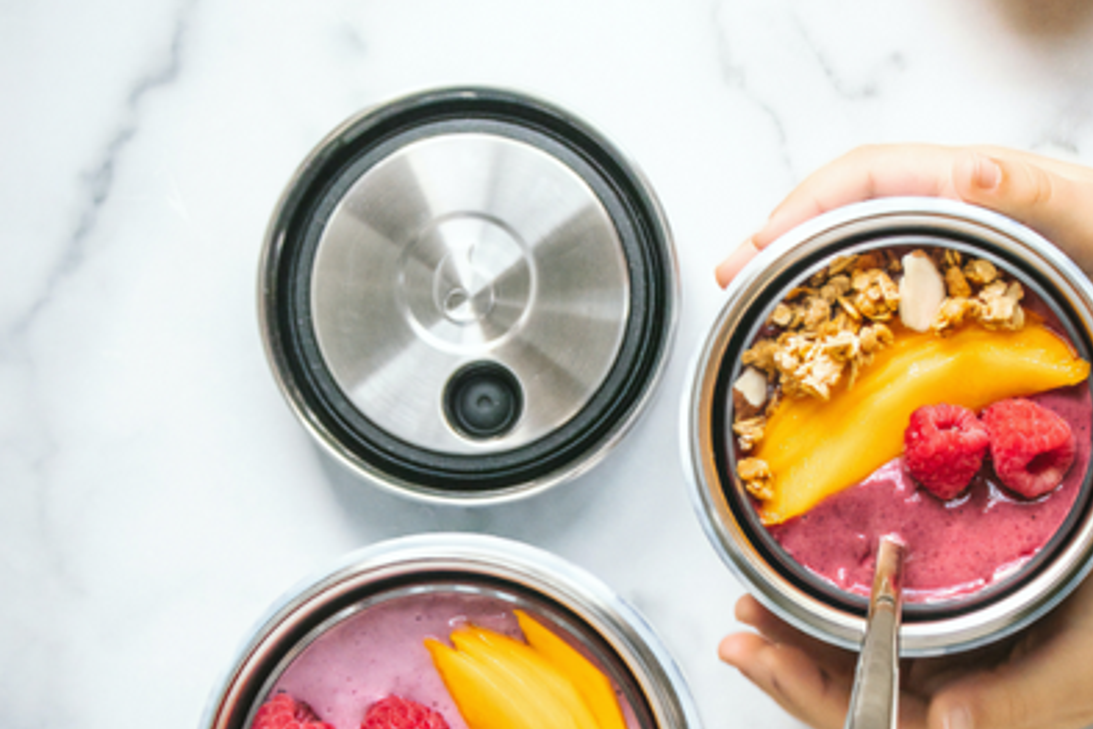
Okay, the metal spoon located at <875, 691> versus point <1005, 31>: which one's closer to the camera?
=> The metal spoon located at <875, 691>.
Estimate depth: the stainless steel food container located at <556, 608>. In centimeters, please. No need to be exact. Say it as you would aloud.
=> Forty-three centimetres.
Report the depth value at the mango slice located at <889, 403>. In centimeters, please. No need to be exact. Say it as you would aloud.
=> Forty centimetres.
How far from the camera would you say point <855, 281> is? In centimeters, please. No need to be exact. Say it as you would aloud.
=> Forty-one centimetres.
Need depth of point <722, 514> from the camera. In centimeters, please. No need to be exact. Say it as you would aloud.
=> Forty-one centimetres.
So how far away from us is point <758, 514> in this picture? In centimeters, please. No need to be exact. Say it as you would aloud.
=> Forty-one centimetres.
